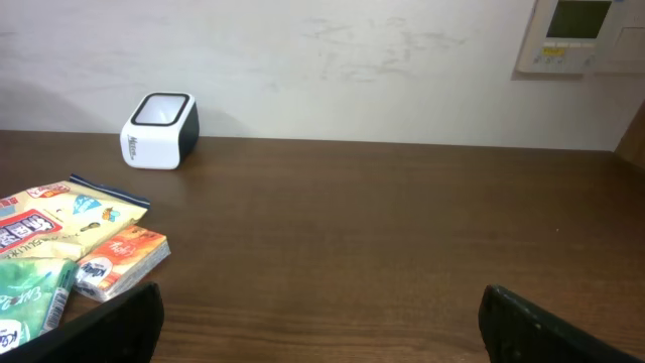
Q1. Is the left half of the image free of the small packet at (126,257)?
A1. no

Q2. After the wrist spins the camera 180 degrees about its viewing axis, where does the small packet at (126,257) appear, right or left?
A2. right

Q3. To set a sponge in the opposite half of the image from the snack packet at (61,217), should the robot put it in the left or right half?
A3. right

